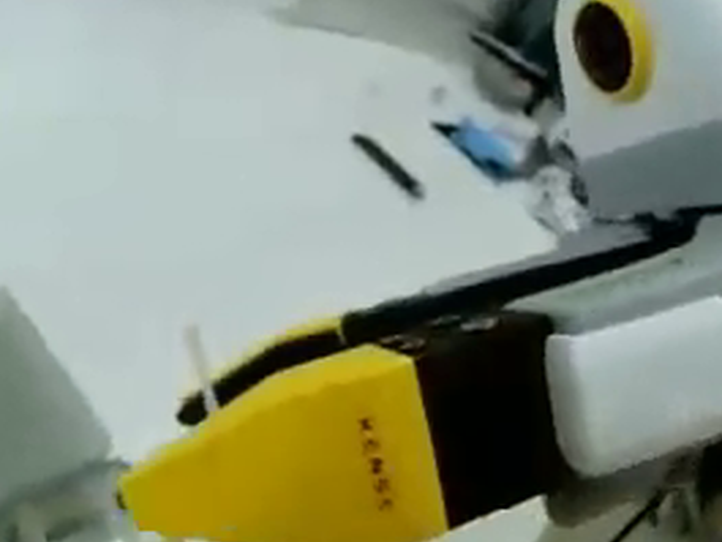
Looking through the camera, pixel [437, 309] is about 0.141 meters away.
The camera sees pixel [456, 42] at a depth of 1.560 meters.
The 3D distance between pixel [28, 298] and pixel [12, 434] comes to 0.110 meters.
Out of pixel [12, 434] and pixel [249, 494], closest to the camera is pixel [249, 494].
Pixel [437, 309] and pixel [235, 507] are 0.078 meters apart.
